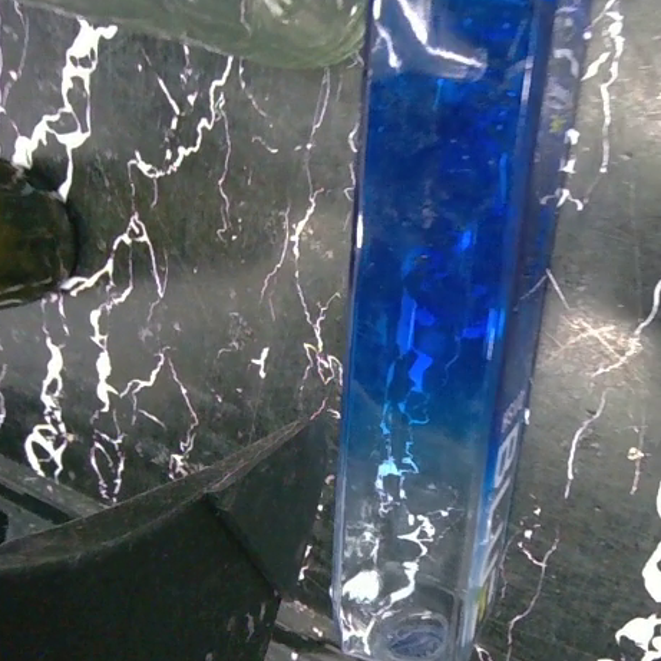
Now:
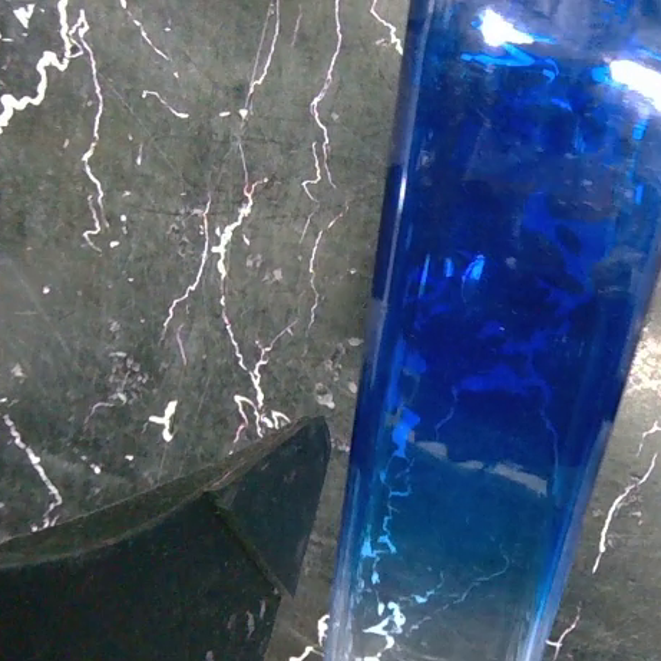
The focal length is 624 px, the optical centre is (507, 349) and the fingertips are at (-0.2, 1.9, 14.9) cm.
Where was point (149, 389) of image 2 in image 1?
[252, 339]
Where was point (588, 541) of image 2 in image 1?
[558, 468]
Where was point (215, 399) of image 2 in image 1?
[292, 346]
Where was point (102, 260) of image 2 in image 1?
[227, 248]
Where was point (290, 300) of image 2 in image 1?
[338, 272]
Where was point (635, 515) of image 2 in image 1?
[594, 446]
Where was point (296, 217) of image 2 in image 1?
[340, 213]
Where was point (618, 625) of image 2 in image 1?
[591, 550]
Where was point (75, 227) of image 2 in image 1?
[212, 227]
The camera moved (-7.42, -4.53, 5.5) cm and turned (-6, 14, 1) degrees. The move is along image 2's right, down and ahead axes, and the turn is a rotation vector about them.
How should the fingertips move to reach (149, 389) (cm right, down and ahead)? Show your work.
Match in image 1: (252, 339)
Lens distortion: small
With the camera's turn undone = (252, 339) rotated by (6, -14, -1) degrees = (46, 273)
Disparity in y = 273 - 389 = -116 px
Pixels from centre = 273 - 349 = -76 px
Depth = (focal length * move down - pixels from centre * move ahead) / disparity = (624 * (-4.53) - (-76) * 5.5) / (-116) = (-2826.72 - (-418)) / (-116) = -2408.72 / (-116) = 20.8 cm
Right of the camera = (x - centre x) * depth / focal length = (149 - 507) * 20.8 / 624 = -11.9 cm
Down from the camera = (y - centre y) * depth / focal length = (389 - 349) * 20.8 / 624 = 1.3 cm
Offset = (right, down, depth) - fingertips = (-11.9, 1.3, 20.8) - (-0.2, 1.9, 14.9) = (-11.7, -0.6, 5.9) cm
Between the fingers? no
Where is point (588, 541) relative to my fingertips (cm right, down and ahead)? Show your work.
Match in image 1: (558, 468)
Lens distortion: small
With the camera's turn undone = (558, 468) rotated by (6, -14, -1) degrees = (406, 402)
Disparity in x = 406 - 588 = -182 px
Pixels from centre = 406 - 507 = -101 px
Depth = (focal length * move right - pixels from centre * move ahead) / disparity = (624 * (-7.42) - (-101) * 5.5) / (-182) = (-4630.08 - (-555.5)) / (-182) = -4074.58 / (-182) = 22.4 cm
Right of the camera = (x - centre x) * depth / focal length = (588 - 507) * 22.4 / 624 = 2.9 cm
Down from the camera = (y - centre y) * depth / focal length = (541 - 349) * 22.4 / 624 = 6.9 cm
Offset = (right, down, depth) - fingertips = (2.9, 6.9, 22.4) - (-0.2, 1.9, 14.9) = (3.1, 5.0, 7.5) cm
Between the fingers? no
